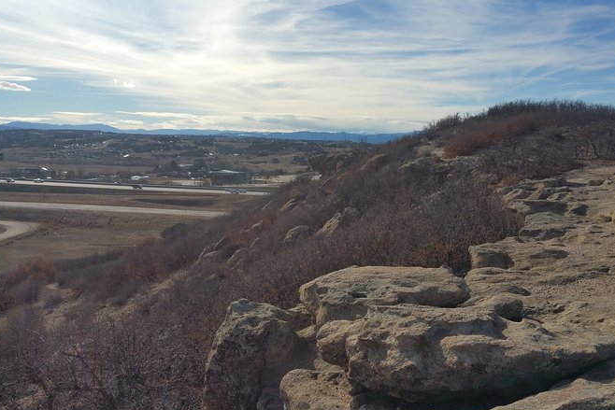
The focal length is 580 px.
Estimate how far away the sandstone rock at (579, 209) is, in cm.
922.7
